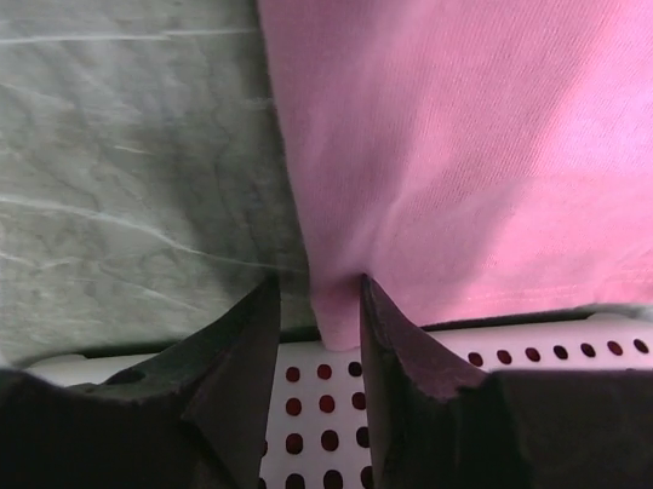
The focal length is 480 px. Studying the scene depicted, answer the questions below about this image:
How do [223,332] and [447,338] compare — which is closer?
[223,332]

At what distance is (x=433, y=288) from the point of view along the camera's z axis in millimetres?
153

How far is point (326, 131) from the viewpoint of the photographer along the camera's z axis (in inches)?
3.53

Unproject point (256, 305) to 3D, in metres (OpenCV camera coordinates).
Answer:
(-0.017, 0.015, 0.115)

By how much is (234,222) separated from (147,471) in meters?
0.068

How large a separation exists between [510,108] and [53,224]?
10.3cm

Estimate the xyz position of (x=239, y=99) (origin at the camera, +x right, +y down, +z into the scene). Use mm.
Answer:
(-15, -25, 83)

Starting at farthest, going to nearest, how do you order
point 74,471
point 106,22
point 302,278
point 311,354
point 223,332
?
point 311,354 > point 302,278 > point 223,332 > point 106,22 > point 74,471

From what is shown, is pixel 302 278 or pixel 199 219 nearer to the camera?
pixel 199 219

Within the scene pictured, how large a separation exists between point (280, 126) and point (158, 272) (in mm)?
69

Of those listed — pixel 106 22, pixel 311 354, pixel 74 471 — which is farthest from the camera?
pixel 311 354

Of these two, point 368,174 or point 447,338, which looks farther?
point 447,338

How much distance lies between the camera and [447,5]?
2.66 inches

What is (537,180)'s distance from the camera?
0.353ft

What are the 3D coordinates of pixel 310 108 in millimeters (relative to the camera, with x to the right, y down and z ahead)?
(-3, -24, 84)

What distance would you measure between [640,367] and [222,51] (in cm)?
18.3

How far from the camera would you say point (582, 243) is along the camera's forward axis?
5.41 inches

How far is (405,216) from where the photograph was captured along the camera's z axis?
0.116 metres

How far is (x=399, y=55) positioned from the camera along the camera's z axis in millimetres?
75

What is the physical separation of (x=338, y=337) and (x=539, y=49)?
0.379ft

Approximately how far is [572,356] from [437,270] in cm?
7.5

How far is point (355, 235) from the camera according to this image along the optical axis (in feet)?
0.390

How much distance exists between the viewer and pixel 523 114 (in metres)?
0.088
